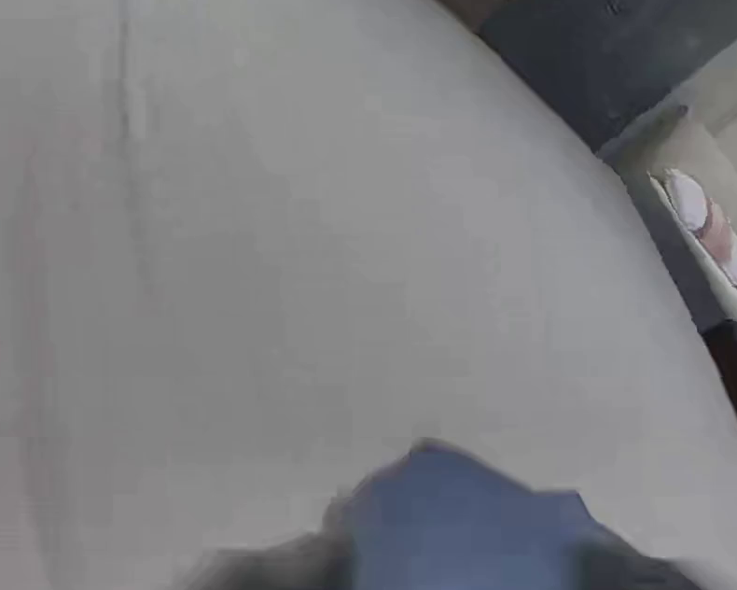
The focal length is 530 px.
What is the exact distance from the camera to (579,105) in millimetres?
2836

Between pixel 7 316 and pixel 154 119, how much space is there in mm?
159

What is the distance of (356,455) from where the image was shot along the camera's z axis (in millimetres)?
242

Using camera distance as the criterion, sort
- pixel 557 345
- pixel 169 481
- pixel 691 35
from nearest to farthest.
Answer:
pixel 169 481, pixel 557 345, pixel 691 35

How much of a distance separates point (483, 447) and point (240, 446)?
157 millimetres

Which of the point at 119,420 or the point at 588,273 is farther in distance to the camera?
the point at 588,273

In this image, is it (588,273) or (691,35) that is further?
(691,35)

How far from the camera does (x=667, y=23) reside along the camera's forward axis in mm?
2402

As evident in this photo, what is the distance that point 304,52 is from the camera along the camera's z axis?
48.0 centimetres

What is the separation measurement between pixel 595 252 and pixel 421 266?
0.466 meters

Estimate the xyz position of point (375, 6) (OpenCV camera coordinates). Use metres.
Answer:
(-0.005, -0.452, 0.761)

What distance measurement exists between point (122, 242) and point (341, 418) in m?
0.131

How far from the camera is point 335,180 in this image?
37.6cm

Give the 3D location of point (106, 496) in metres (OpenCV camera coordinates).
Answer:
(-0.092, 0.066, 0.162)

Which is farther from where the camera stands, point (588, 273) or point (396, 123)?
point (588, 273)

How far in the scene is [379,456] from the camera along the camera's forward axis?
250 millimetres

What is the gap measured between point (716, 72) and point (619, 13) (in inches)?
29.35

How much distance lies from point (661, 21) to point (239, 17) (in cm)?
290.0

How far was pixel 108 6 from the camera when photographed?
0.323 metres

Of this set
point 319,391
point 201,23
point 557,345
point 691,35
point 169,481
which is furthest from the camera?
point 691,35

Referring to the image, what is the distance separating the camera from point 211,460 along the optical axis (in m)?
0.196

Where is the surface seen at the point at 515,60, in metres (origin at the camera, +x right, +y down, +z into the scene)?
(0.778, -1.331, 2.719)

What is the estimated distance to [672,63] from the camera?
8.342 feet
